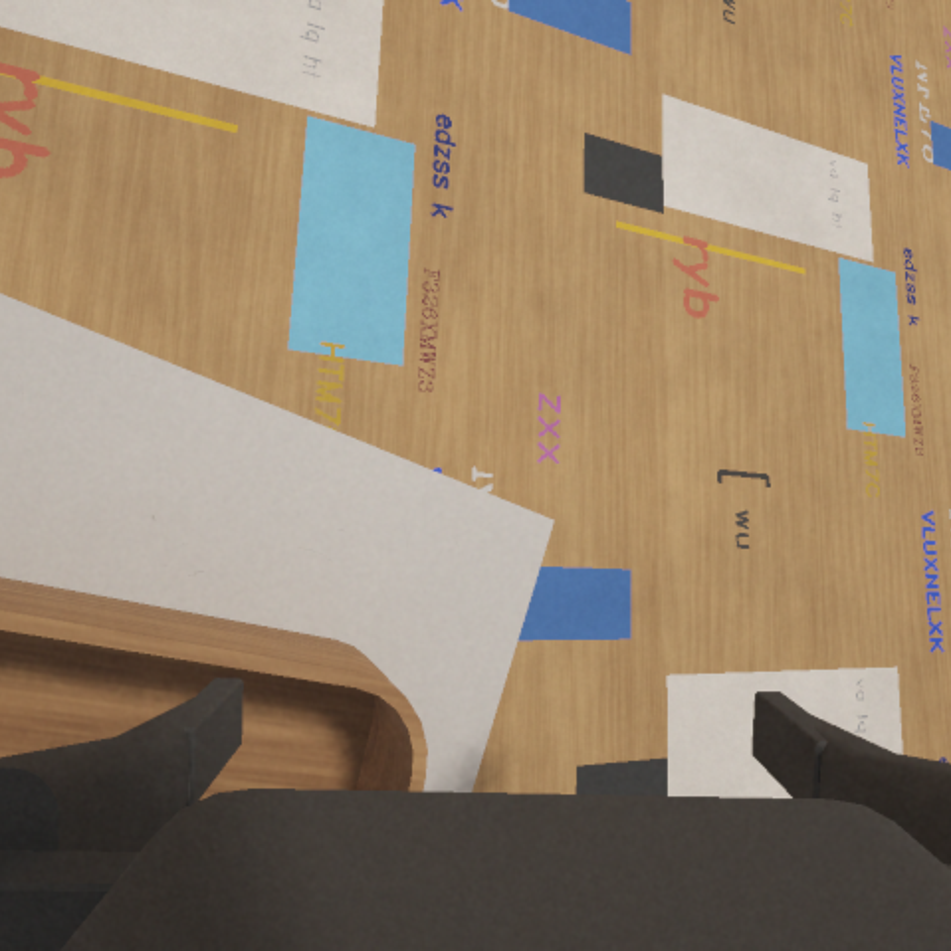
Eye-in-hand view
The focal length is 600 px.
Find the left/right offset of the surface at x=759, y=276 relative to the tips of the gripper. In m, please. Right 0.149 m.
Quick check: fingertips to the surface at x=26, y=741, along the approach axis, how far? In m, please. 0.062 m.
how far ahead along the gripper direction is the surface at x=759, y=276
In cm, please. 19.1 cm.
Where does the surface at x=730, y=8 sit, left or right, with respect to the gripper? Right.
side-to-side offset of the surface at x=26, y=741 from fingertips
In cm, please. Left 14.3 cm.
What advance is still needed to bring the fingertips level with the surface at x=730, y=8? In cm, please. 21.4 cm.
